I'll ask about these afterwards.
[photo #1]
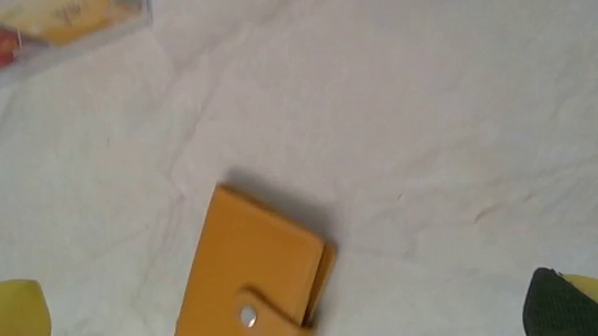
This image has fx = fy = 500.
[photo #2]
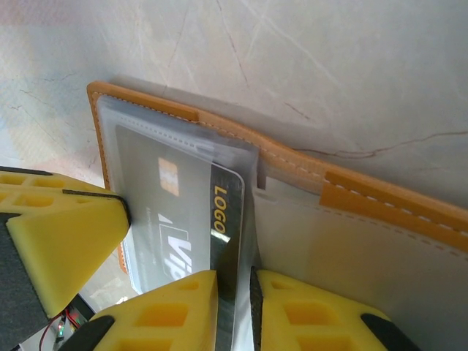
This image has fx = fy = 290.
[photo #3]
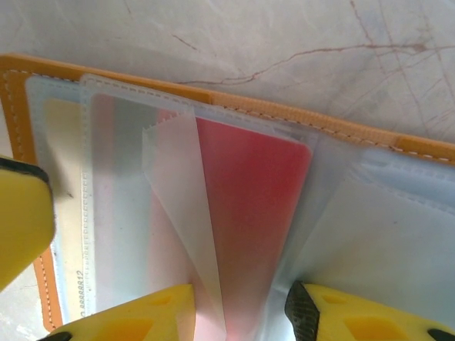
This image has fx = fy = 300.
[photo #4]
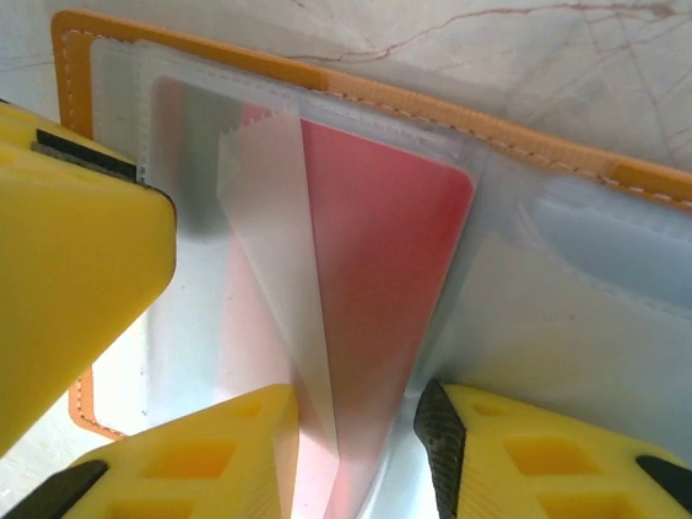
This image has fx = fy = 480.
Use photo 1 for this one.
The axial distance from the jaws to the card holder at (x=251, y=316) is 4.5 inches.
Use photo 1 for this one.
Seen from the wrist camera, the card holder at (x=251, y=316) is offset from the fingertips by 0.7 inches to the left.
